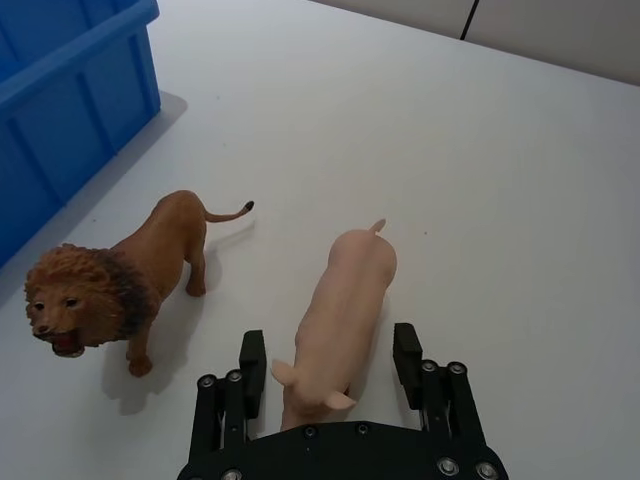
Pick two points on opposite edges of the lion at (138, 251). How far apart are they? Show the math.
Physical span ≈ 7.8 cm
Opposite edges: (64, 356), (182, 190)
Span in the image = √((182 − 64)² + (356 − 190)²) = 204 px
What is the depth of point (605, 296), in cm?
21.8
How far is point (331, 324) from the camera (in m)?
0.149
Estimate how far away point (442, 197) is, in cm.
25.6
